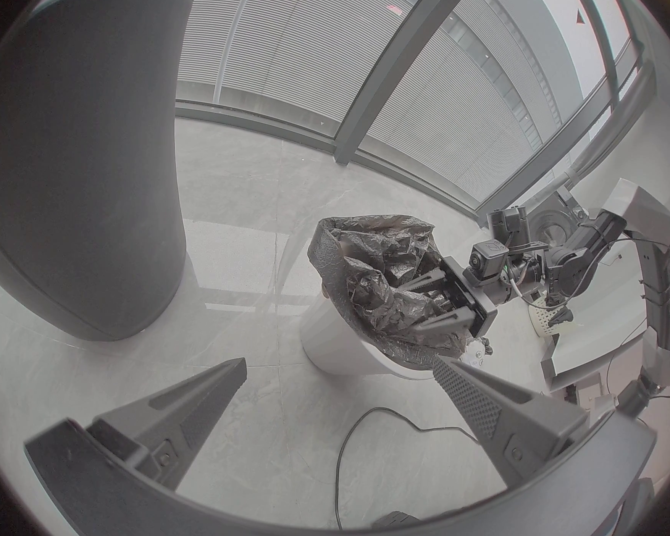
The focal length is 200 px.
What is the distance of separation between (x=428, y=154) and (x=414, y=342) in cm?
125.6

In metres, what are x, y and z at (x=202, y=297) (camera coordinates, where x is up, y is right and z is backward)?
(-0.060, -0.266, -0.353)

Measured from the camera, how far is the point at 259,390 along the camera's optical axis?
0.317m

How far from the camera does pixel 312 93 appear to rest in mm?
712

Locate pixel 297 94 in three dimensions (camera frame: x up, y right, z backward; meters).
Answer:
(0.785, -0.174, -0.704)

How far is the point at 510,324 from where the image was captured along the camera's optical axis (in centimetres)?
91.2

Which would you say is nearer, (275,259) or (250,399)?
(250,399)

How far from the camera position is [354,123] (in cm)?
75.7

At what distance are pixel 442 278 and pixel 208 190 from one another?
1.981ft

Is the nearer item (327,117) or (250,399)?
(250,399)

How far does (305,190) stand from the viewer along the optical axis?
0.669 meters

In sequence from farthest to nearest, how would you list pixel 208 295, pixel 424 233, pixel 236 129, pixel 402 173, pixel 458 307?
pixel 402 173
pixel 236 129
pixel 208 295
pixel 424 233
pixel 458 307

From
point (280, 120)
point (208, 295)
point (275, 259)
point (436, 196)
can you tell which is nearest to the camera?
point (208, 295)

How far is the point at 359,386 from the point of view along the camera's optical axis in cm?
39.9

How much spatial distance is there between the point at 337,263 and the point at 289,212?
46.4 centimetres

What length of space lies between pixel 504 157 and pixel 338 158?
1273 millimetres

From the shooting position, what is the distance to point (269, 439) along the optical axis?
0.276 m

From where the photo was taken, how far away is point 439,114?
2.667ft

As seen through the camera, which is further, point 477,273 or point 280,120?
point 280,120

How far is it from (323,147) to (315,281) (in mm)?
748

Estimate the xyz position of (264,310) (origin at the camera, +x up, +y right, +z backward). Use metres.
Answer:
(-0.090, -0.149, -0.402)

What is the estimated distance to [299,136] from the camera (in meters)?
0.819

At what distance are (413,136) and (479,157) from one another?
570 millimetres
